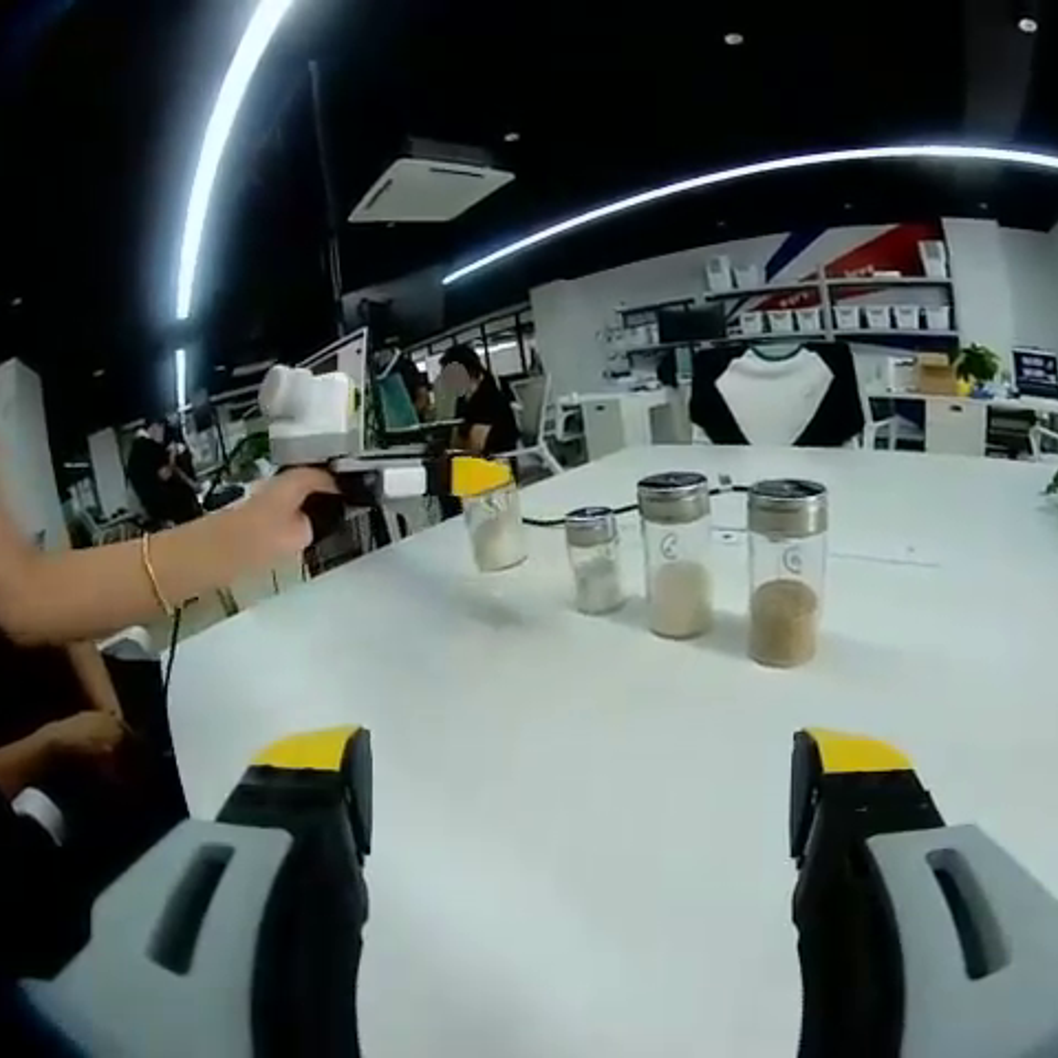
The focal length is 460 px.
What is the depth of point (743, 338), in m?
4.715
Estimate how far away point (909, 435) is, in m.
3.182
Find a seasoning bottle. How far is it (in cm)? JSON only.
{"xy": [677, 527], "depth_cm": 32.6}
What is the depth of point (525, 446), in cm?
230.4
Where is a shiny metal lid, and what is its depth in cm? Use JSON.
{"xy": [785, 505], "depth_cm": 26.2}
